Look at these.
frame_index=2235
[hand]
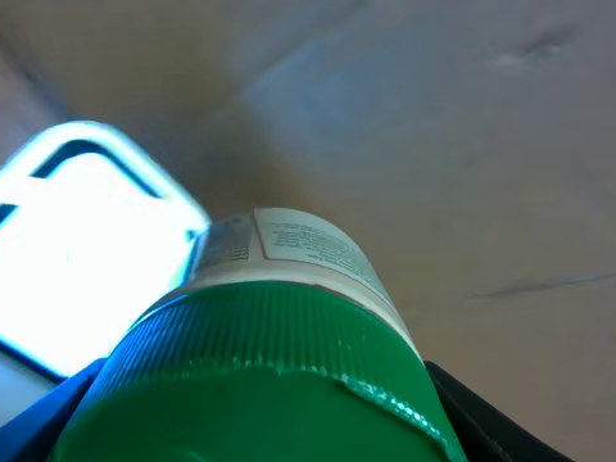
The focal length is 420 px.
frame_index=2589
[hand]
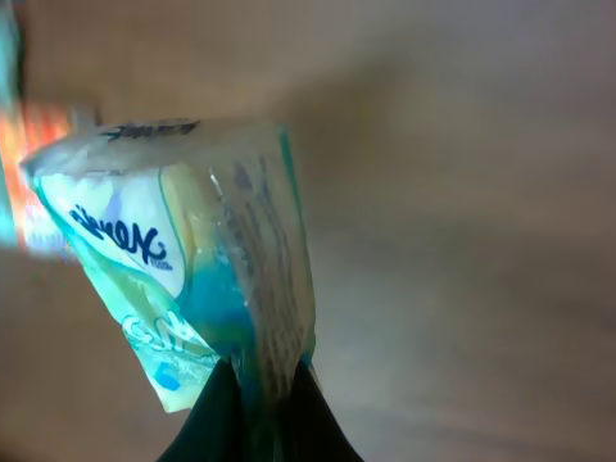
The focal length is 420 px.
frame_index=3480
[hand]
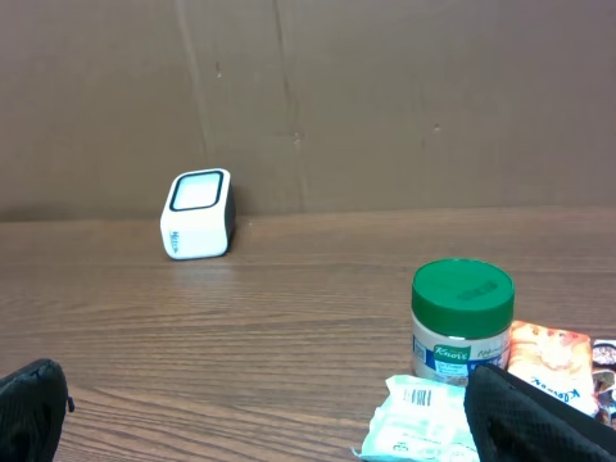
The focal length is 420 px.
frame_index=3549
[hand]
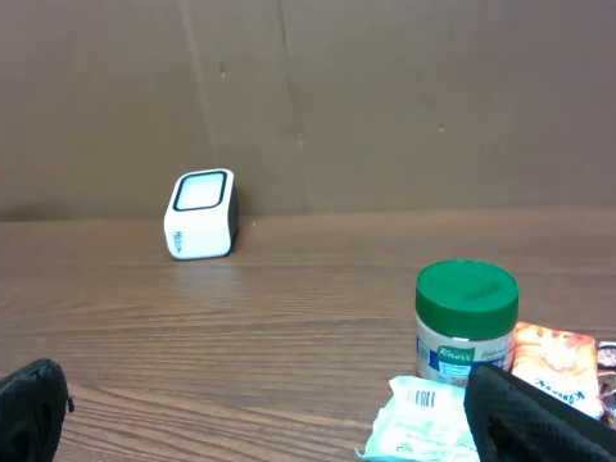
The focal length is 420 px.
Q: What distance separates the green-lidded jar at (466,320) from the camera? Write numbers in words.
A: Twenty-eight centimetres
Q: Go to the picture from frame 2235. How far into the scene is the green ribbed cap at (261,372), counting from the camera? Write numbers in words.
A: Six centimetres
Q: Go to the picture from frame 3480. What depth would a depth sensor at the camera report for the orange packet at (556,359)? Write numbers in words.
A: Thirty centimetres
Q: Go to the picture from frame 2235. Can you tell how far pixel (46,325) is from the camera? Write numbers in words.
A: Fifteen centimetres
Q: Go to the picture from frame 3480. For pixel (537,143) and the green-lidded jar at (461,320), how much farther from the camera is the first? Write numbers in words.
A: Twenty-seven centimetres
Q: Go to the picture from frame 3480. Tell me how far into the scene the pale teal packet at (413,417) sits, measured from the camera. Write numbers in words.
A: Twenty-eight centimetres
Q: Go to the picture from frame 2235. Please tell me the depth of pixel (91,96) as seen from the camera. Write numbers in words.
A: Twenty-three centimetres
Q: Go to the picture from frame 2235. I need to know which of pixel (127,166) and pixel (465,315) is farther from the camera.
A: Pixel (465,315)
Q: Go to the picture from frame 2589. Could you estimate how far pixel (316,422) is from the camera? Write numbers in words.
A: Six centimetres
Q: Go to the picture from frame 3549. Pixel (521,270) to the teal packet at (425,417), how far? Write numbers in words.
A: Twenty-four centimetres
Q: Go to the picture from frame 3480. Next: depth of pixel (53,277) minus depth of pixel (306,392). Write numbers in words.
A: Twenty-three centimetres
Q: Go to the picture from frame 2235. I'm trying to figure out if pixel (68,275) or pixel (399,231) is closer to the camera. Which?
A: Pixel (68,275)
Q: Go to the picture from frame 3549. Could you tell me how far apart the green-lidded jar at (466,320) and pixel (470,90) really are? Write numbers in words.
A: Thirty-six centimetres
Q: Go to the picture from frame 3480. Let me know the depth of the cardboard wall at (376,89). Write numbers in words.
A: Fifty-six centimetres
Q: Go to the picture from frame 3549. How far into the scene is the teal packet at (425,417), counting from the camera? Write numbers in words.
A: Twenty-eight centimetres
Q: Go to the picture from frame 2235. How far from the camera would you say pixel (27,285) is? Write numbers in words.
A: Fourteen centimetres
